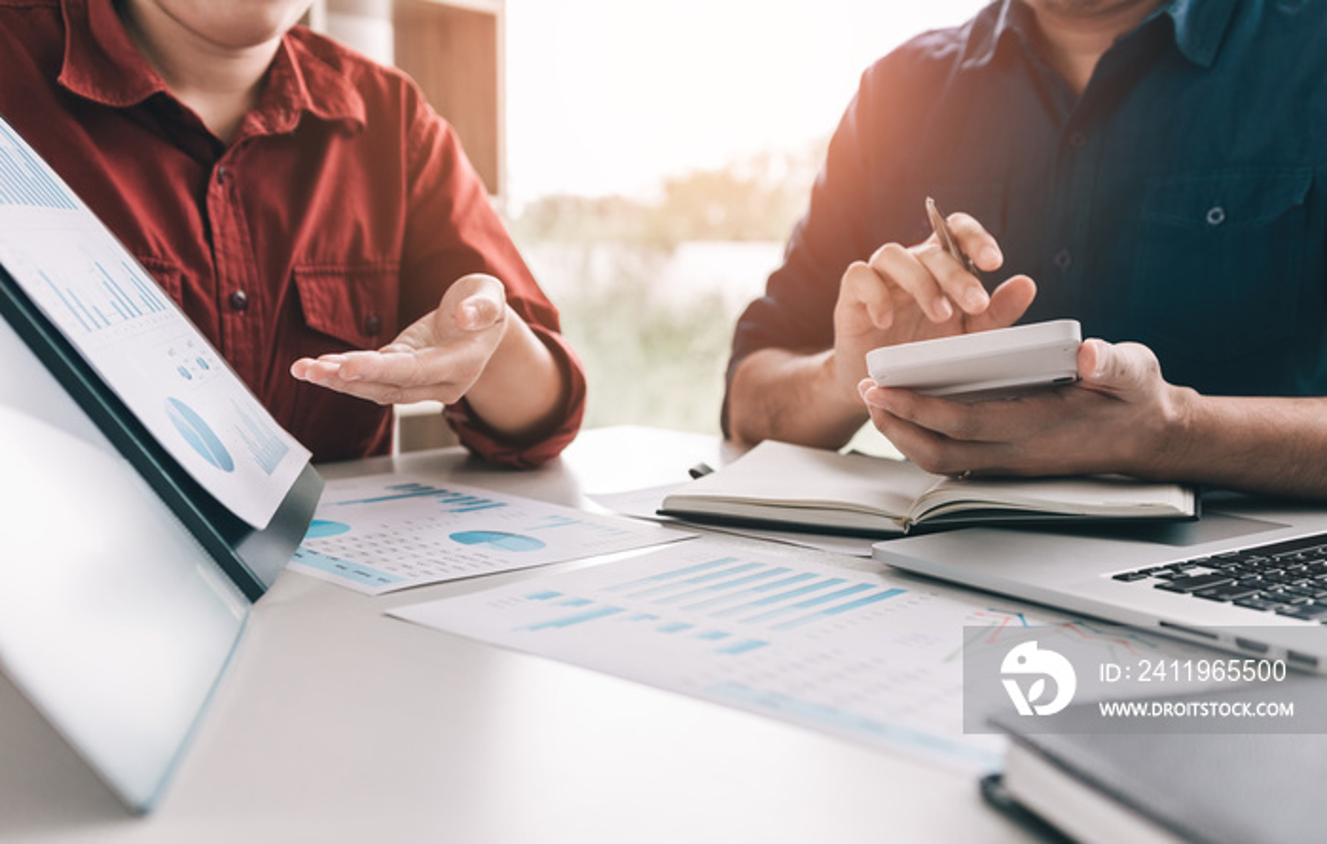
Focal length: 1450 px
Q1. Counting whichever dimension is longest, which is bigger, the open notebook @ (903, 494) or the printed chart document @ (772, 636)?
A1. printed chart document

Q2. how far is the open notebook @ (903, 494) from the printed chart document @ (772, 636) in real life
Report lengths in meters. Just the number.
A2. 0.217

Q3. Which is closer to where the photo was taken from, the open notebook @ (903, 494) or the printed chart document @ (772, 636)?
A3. printed chart document

